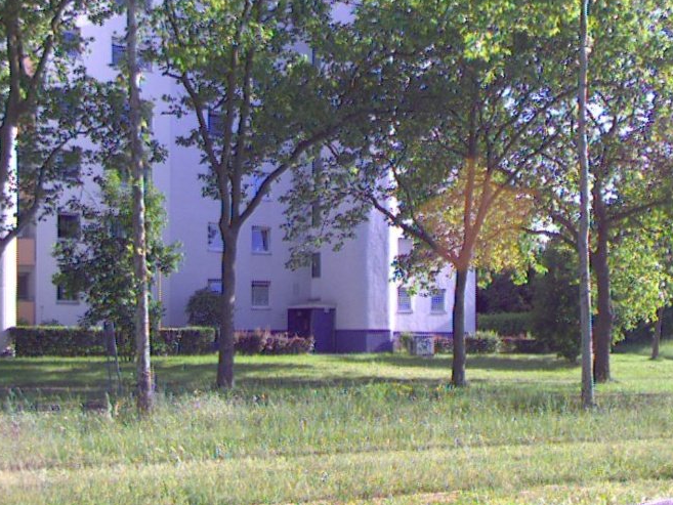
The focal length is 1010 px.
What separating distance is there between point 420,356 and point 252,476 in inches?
1364

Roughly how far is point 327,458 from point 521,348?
41.7 metres

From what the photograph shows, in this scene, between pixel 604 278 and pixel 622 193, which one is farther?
pixel 604 278

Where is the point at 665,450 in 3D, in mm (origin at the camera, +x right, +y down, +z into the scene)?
(3631, 2121, 11237)

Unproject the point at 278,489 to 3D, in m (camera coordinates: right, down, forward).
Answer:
(-0.50, 1.97, 8.58)

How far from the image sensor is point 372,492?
8.47 meters

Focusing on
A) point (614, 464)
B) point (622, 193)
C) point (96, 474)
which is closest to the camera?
point (96, 474)

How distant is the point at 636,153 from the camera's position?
121ft

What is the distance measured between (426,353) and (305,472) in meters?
35.9

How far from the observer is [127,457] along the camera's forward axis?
1041 centimetres

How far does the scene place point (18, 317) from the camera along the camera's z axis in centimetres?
4305

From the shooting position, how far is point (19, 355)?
33.5 m

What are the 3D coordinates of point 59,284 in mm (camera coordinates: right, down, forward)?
(-10464, 1193, 37686)

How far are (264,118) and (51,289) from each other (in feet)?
68.8

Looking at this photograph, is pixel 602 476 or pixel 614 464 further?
pixel 614 464

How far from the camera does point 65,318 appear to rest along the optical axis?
4110 cm

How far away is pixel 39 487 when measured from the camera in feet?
26.2

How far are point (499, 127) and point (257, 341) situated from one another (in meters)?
17.2

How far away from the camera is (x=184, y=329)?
146 feet

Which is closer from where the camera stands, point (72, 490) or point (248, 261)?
point (72, 490)

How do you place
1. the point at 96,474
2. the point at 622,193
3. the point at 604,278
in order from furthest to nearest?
the point at 604,278
the point at 622,193
the point at 96,474

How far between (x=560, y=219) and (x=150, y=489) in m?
30.7

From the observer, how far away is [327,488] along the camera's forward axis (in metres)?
8.70
